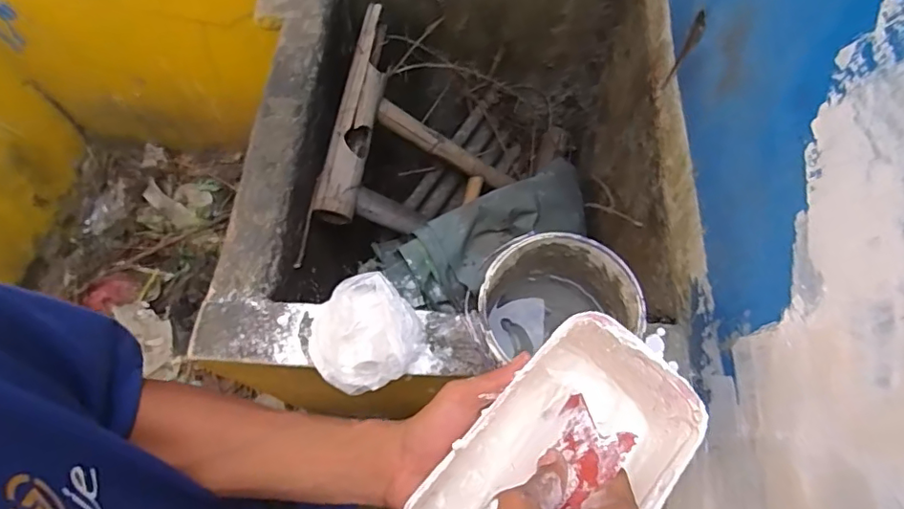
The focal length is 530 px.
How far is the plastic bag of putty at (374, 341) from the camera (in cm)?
75.6
